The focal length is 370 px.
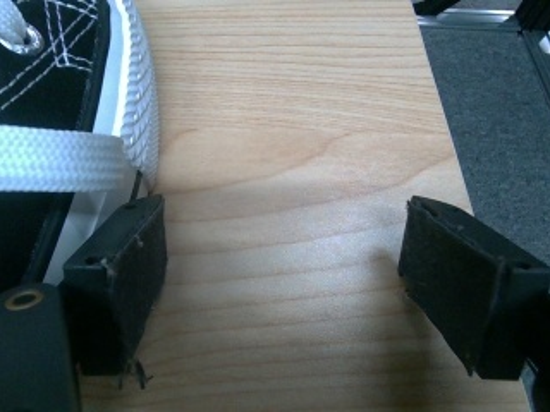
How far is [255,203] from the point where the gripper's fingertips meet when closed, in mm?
11

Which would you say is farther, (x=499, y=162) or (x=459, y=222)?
(x=499, y=162)

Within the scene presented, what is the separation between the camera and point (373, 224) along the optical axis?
0.388 feet

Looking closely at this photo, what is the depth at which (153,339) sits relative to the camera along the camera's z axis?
0.098m

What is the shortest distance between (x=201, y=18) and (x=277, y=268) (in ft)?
0.383

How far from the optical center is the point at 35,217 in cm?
7.8

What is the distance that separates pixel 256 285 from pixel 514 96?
1.099 metres

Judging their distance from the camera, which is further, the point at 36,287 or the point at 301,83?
the point at 301,83

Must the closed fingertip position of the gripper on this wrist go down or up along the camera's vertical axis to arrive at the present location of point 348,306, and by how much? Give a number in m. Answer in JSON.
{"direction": "down", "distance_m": 0.022}

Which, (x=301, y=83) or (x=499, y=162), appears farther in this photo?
(x=499, y=162)

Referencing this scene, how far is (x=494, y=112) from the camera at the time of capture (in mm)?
948

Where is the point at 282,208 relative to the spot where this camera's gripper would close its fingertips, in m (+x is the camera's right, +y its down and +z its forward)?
(0.002, -0.006, 0.006)

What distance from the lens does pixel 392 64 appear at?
15.1cm

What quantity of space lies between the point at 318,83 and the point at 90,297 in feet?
0.375

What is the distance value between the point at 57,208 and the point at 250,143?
6.7 centimetres

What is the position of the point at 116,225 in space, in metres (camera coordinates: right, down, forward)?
(-0.032, 0.004, 0.073)

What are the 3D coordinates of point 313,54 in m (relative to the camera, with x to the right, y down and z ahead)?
(0.015, -0.061, 0.152)

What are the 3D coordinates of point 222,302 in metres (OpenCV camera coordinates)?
(-0.015, 0.027, 0.104)

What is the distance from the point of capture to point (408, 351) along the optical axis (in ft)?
0.335

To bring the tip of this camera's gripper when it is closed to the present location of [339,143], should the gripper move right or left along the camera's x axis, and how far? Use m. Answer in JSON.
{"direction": "right", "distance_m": 0.022}

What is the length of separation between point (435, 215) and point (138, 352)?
8.1 cm

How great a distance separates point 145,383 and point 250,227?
0.168 feet

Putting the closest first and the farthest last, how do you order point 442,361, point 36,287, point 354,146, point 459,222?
point 36,287 < point 459,222 < point 442,361 < point 354,146

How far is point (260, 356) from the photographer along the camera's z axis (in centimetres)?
9.8

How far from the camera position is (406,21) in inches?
6.47

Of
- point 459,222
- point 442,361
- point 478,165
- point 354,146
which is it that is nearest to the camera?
point 459,222

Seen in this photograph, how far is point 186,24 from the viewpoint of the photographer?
0.514 feet
